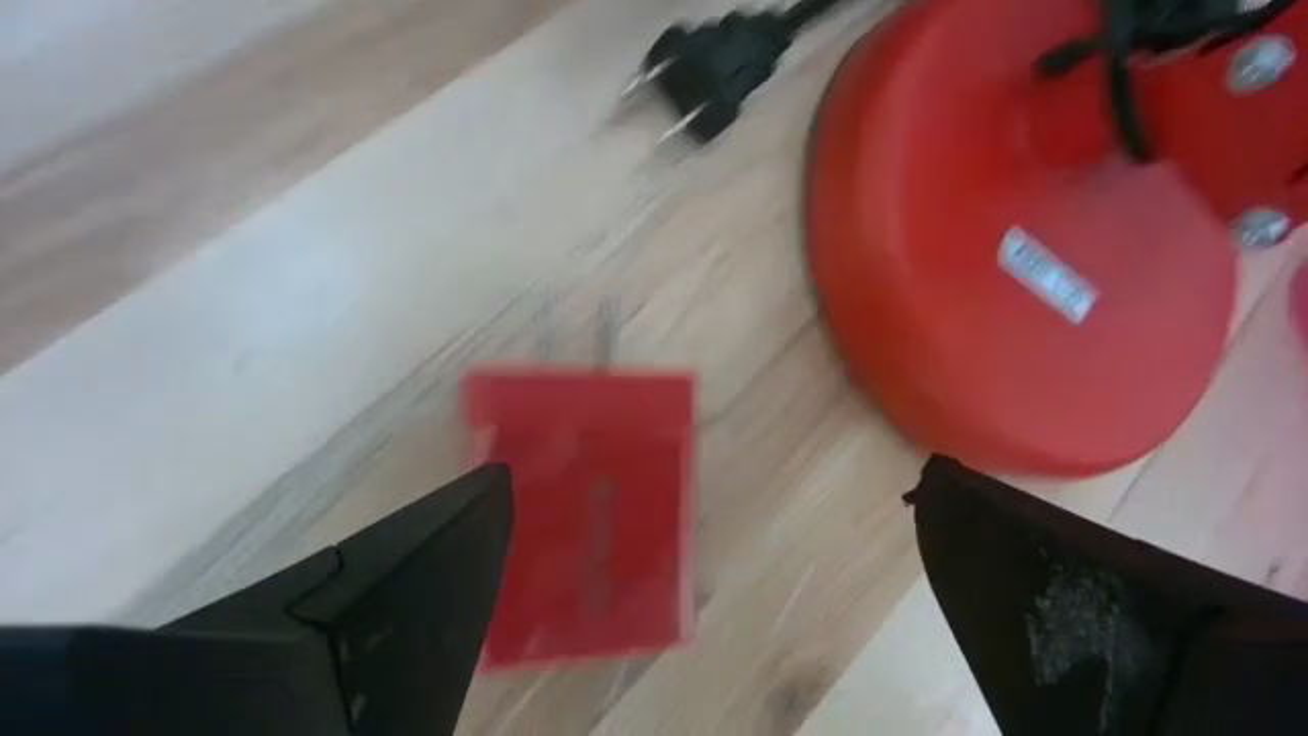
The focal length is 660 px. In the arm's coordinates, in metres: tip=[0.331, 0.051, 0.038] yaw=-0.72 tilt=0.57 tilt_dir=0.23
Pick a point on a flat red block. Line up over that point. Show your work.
Flat red block: at (583, 510)
Spot straight below the gripper: (638, 478)
Error right in the picture ~ -0.013 m
Error up in the picture ~ -0.006 m
Picture right, in the arm's axes = (cos(yaw), sin(yaw)) = (cos(-0.72), sin(-0.72)) = (0.752, -0.659)
Picture up, in the arm's axes = (-sin(yaw), cos(yaw)) = (0.659, 0.752)
Move = error right * picture right + error up * picture up = -0.013 * (0.752, -0.659) + (-0.006) * (0.659, 0.752) = (-0.014, 0.004) m
Goal = tip + move = (0.331, 0.051) + (-0.014, 0.004) = (0.317, 0.055) m
Length of the move = sqrt((-0.014)**2 + 0.004**2) = 0.015 m
Lined up before the move (within 0.02 m)? 0.015 < 0.02, so yes
